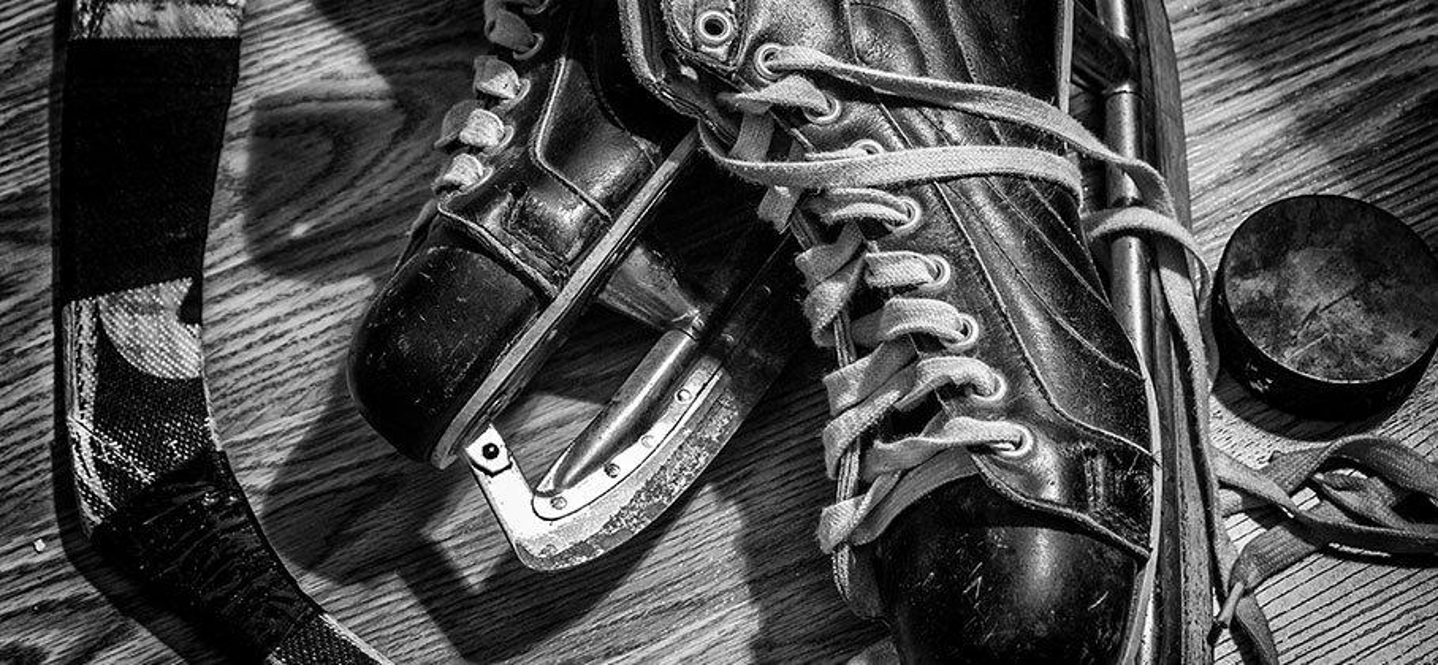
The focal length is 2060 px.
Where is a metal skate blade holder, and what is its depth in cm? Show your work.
Location: (651, 406)
Endpoints: (518, 554), (791, 244)
Size in pixels = √((791 − 518)² + (554 − 244)²) = 413 px
True size ≈ 14.0 cm
Distance from the camera = focal length × true size ÷ size in pixels = 2060 × 14.0 ÷ 413 = 69.8 cm
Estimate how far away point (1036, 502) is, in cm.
60.7
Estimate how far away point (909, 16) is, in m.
0.66
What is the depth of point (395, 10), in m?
0.80
